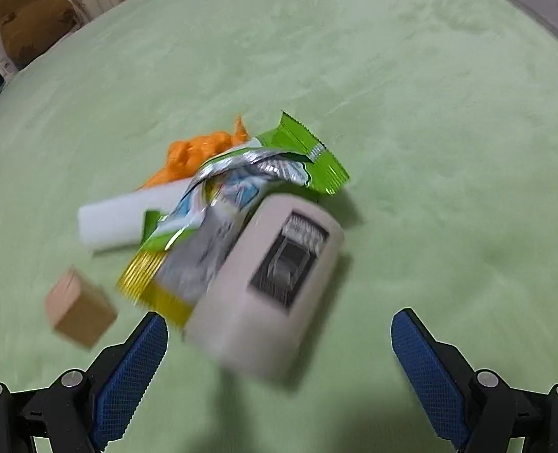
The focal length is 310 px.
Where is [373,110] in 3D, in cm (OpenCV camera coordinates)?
(6.8, -8.4, 20.9)

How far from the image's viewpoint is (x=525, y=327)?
109 mm

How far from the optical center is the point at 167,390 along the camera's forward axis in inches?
5.76

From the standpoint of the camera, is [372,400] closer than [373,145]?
Yes

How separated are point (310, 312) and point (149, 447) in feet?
0.39

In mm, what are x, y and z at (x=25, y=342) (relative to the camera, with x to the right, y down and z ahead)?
(-224, 100, 195)

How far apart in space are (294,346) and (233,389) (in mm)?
45

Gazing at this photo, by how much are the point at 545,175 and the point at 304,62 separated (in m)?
0.23

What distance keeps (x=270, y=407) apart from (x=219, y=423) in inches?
1.10

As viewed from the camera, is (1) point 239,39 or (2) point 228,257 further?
(1) point 239,39

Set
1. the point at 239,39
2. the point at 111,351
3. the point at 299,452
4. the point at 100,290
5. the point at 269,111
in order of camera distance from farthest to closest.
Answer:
the point at 239,39, the point at 269,111, the point at 100,290, the point at 299,452, the point at 111,351

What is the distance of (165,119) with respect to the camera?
0.938 ft

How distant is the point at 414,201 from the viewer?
163mm

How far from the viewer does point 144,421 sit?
5.47 inches

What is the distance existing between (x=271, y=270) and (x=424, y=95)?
18.0 centimetres

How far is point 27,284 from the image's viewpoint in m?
0.23

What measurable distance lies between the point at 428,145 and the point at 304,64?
5.97 inches

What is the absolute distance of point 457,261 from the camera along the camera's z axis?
0.14 meters

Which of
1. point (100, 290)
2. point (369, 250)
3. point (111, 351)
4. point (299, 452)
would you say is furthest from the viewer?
point (100, 290)

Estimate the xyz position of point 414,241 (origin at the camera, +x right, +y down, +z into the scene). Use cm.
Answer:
(7.0, 0.7, 15.1)

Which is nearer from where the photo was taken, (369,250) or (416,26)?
(369,250)

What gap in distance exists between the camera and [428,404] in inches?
3.00

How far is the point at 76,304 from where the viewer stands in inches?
6.21
